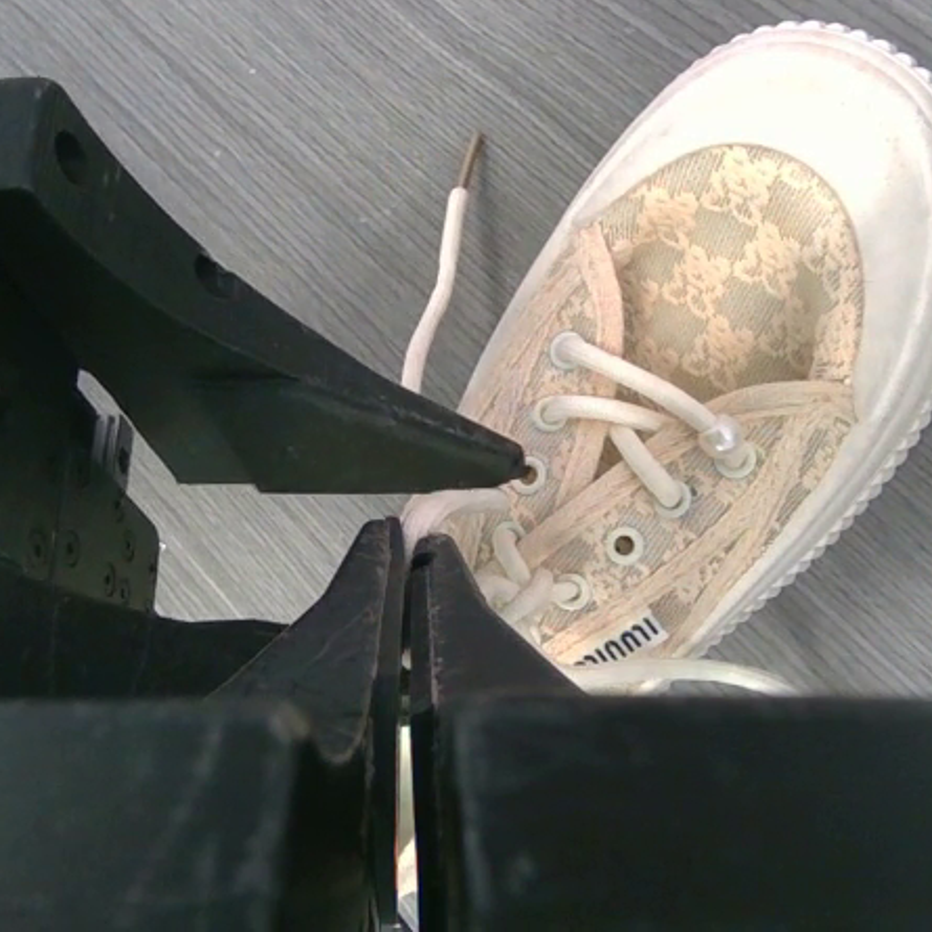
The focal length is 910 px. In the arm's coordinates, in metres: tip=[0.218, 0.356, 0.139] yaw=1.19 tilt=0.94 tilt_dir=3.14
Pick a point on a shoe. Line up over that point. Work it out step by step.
Shoe: pixel (715, 375)
Going straight down, the gripper lands at: (611, 492)
Offset right in the image ≈ 0.035 m
Offset up in the image ≈ 0.032 m
Image right, in the arm's axes = (cos(yaw), sin(yaw)) = (cos(1.19), sin(1.19)) = (0.372, 0.928)
Image up, in the arm's axes = (-sin(yaw), cos(yaw)) = (-0.928, 0.372)
Move = offset right × image right + offset up × image up = 0.035 × (0.372, 0.928) + 0.032 × (-0.928, 0.372) = (-0.017, 0.044) m
Target = tip + move = (0.218, 0.356) + (-0.017, 0.044) = (0.201, 0.400) m
Distance to move = √((-0.017)² + 0.044²) = 0.047 m
Lined up to begin with (within 0.02 m)? 0.047 ≥ 0.02, so no
